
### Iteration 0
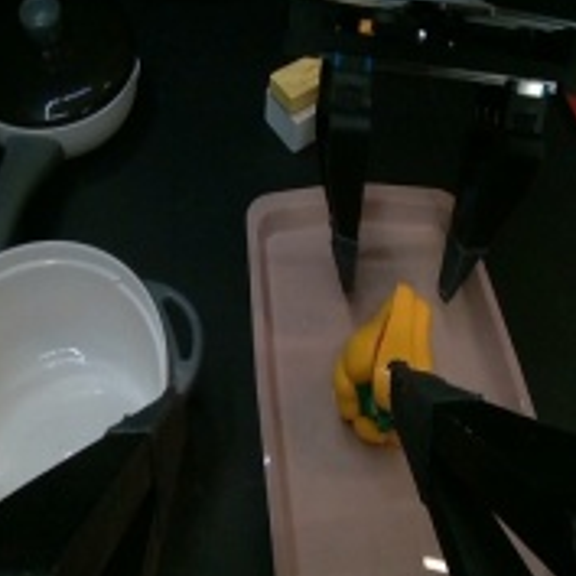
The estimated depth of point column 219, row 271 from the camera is 11.6 in.
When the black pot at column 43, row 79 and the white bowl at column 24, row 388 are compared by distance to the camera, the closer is the white bowl.
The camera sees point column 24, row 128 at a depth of 11.3 in.
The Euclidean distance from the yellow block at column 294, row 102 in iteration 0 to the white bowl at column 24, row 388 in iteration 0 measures 8.1 in.
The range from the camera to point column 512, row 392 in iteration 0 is 11.2 in.

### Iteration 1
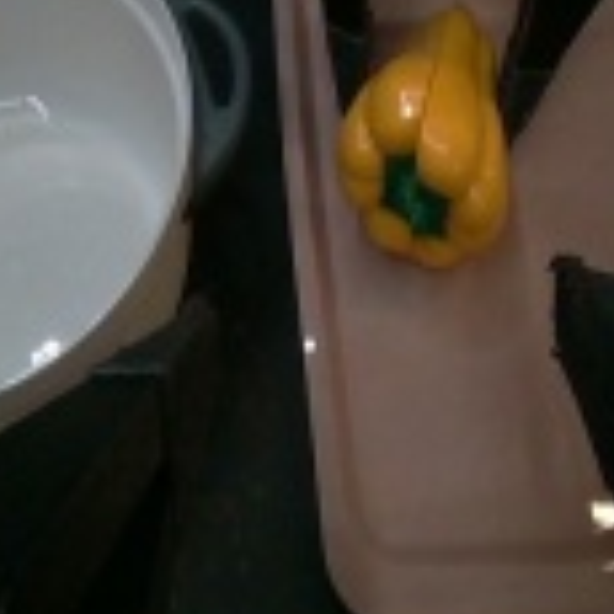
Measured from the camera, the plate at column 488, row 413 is 9.2 in away.
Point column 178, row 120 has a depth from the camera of 8.0 in.
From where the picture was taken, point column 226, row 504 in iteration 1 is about 8.8 in away.
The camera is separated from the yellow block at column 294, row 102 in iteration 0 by 13.3 in.
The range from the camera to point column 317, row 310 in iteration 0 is 11.5 in.
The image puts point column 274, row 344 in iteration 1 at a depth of 9.4 in.
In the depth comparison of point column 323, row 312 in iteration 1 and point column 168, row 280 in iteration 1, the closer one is point column 168, row 280 in iteration 1.
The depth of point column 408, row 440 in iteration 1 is 9.0 in.
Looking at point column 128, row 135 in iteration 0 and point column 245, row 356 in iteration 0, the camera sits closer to point column 245, row 356 in iteration 0.
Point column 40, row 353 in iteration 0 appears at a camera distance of 9.3 in.
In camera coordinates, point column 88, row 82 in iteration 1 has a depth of 9.4 in.
